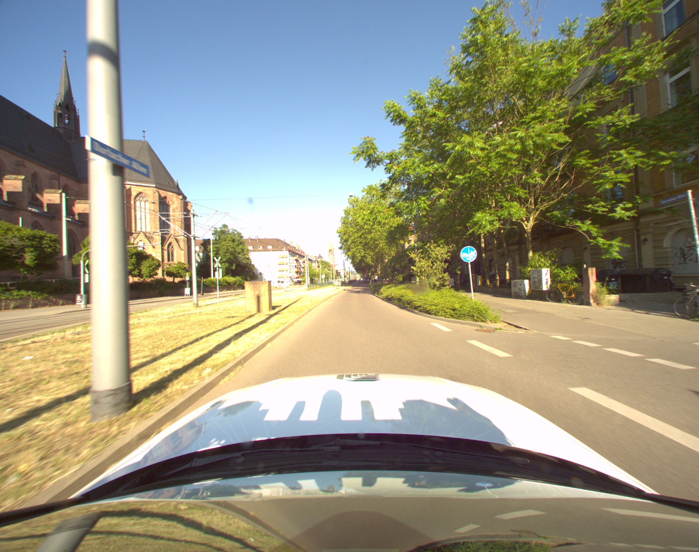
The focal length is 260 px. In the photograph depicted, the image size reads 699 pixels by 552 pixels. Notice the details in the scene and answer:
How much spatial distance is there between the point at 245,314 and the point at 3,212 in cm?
4150

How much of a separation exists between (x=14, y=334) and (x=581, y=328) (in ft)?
66.9

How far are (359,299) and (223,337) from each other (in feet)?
49.8

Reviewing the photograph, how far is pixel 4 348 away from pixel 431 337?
504 inches

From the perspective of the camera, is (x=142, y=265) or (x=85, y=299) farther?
(x=142, y=265)

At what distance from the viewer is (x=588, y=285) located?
10.6m

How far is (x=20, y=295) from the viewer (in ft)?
76.4

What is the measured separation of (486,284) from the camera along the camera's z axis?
20117 millimetres

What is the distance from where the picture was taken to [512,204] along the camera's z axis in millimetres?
10778

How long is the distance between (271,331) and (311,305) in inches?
351

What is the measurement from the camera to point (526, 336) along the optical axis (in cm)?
670

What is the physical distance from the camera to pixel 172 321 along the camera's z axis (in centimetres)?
1254

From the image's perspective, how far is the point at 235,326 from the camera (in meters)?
9.50

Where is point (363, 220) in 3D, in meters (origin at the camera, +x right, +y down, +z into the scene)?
(0.70, -4.11, 20.35)

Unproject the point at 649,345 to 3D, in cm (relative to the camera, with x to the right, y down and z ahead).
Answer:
(609, 145, 540)

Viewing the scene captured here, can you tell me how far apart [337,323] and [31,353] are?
28.1ft

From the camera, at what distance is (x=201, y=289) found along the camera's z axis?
49.7m

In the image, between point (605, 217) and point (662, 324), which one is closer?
point (662, 324)

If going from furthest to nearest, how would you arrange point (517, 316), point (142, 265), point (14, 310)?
1. point (142, 265)
2. point (14, 310)
3. point (517, 316)

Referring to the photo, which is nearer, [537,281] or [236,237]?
[537,281]

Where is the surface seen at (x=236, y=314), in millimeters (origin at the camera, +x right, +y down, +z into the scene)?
(-6293, 2095, 13898)

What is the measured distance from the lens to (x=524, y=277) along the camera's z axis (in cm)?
1475

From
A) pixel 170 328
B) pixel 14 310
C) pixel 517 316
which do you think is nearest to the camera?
pixel 517 316
